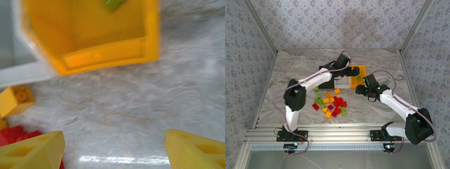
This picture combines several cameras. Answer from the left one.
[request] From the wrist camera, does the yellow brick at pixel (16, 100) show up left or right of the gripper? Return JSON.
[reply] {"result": "left"}
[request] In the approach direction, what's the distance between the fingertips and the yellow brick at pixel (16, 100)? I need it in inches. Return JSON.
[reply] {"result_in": 3.8}
